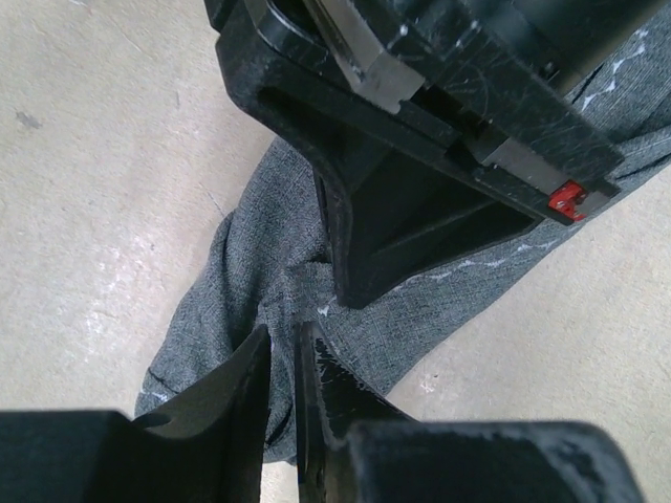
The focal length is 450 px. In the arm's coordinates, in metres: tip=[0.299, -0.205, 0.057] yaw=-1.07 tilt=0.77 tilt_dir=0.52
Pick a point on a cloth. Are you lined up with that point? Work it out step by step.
Cloth: at (668, 88)
Spot straight below the gripper: (293, 315)
Gap right in the picture ≈ 0.147 m
Gap up in the picture ≈ 0.090 m
Picture right, in the arm's axes = (cos(yaw), sin(yaw)) = (cos(-1.07), sin(-1.07)) = (0.480, -0.877)
Picture up, in the arm's axes = (-sin(yaw), cos(yaw)) = (0.877, 0.480)
Move = gap right * picture right + gap up * picture up = 0.147 * (0.480, -0.877) + 0.090 * (0.877, 0.480) = (0.149, -0.086) m
Target = tip + move = (0.299, -0.205) + (0.149, -0.086) = (0.448, -0.291) m
Length of the move = sqrt(0.149^2 + (-0.086)^2) = 0.172 m
Lined up (within 0.02 m)? 0.172 >= 0.02, so no
